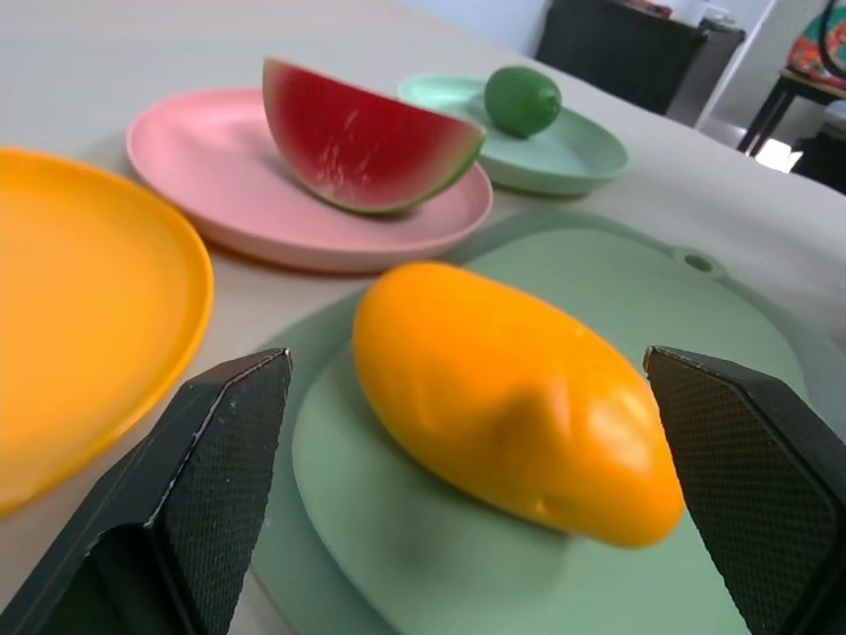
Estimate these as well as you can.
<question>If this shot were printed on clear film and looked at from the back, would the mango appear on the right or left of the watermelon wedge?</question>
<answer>left</answer>
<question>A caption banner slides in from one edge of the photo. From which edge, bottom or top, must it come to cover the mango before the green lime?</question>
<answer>bottom</answer>
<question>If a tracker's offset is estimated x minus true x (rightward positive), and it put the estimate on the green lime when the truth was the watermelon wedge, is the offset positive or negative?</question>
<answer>positive</answer>
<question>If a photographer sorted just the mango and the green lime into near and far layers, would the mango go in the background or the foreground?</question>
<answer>the foreground</answer>
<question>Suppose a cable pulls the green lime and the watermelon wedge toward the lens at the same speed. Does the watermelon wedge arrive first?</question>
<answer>yes</answer>
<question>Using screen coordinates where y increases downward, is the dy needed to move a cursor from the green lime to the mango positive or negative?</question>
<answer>positive</answer>
